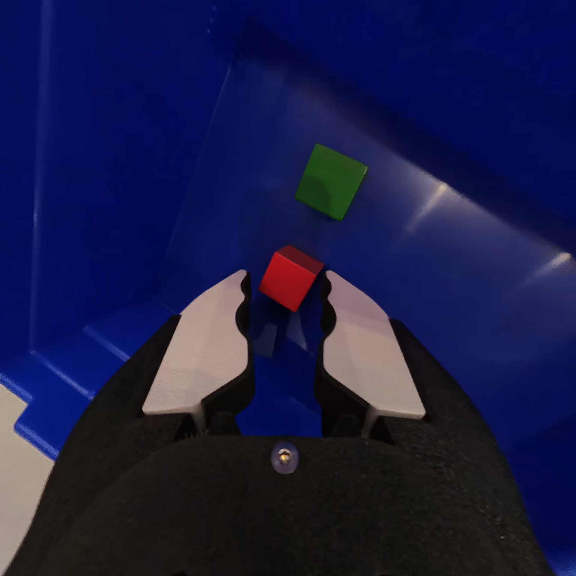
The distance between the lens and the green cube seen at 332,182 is 10.8 cm.
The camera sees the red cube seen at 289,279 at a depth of 12.9 cm.
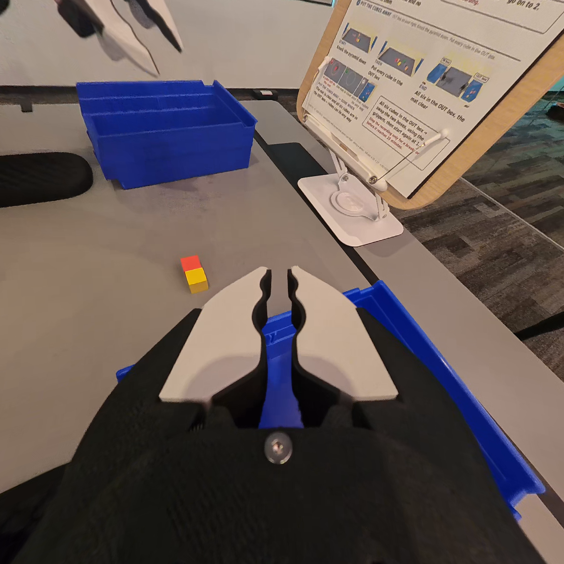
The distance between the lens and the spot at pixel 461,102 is 27.1 cm.
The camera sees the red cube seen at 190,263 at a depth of 35.0 cm.
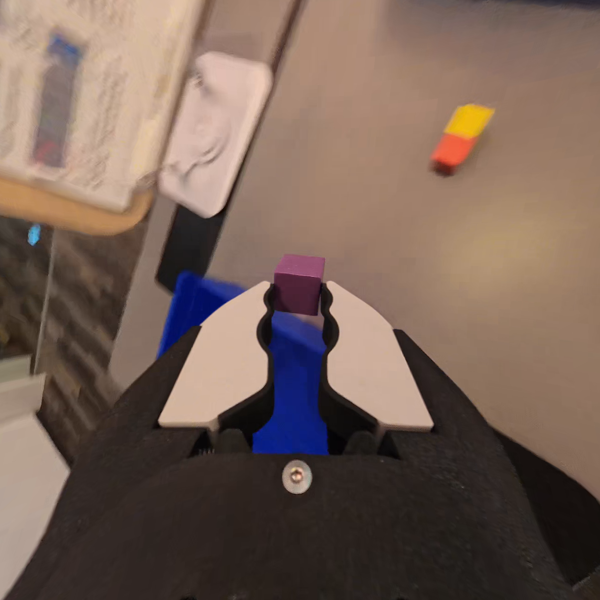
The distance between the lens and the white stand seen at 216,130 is 39.6 cm.
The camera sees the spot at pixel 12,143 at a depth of 22.5 cm.
